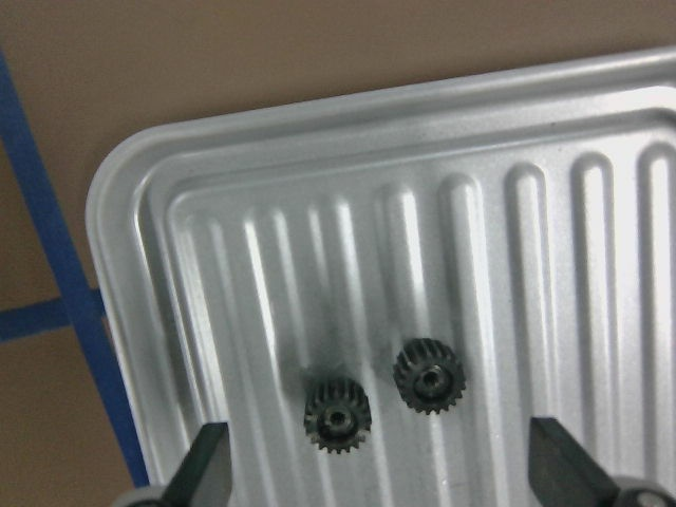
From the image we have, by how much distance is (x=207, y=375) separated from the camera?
0.16 m

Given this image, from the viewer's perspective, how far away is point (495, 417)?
0.17 m

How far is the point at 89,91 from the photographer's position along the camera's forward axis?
0.488 feet

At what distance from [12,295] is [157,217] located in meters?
0.06

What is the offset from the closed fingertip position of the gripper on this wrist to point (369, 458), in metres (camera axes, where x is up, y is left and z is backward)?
(-0.013, 0.002, -0.009)

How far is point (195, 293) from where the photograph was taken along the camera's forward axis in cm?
15.8

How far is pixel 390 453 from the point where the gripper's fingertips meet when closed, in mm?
15

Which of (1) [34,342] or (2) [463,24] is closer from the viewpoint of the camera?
(2) [463,24]

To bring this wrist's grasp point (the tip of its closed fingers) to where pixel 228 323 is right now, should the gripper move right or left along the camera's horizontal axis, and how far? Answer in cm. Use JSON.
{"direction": "left", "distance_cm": 4.8}

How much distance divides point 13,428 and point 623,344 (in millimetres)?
209

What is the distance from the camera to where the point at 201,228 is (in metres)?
0.15

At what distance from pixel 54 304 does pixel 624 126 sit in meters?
0.19

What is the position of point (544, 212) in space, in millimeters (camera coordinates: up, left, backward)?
(13, -63, -152)

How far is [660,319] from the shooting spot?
0.519 ft

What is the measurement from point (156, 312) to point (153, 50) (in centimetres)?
8.0

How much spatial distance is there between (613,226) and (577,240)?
0.038ft

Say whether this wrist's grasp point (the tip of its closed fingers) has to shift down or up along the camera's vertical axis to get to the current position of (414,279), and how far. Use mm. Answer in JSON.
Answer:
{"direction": "up", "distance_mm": 49}

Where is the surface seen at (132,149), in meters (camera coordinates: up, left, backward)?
(0.029, 0.058, -0.138)

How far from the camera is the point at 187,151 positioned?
148mm

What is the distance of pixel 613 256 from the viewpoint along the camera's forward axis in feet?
0.51

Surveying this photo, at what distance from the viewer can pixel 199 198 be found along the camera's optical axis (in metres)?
0.15

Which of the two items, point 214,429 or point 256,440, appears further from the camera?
point 256,440

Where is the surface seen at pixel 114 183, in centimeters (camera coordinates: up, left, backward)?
(2.0, 6.5, -14.2)

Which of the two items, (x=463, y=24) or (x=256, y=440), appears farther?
(x=256, y=440)

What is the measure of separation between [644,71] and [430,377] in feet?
0.36
